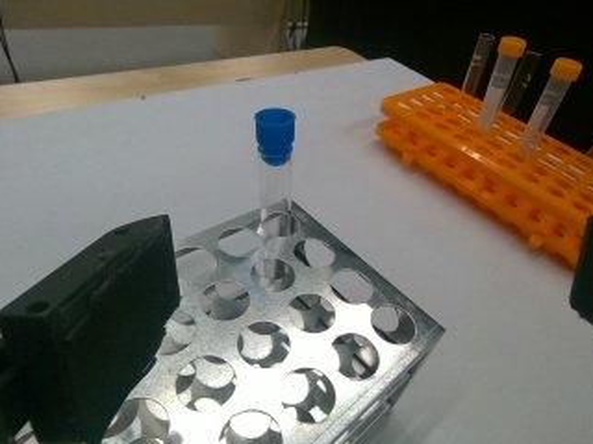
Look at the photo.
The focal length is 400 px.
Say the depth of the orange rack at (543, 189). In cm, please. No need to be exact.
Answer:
33
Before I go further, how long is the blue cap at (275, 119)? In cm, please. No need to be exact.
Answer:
2
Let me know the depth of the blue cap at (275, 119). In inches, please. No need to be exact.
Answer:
6
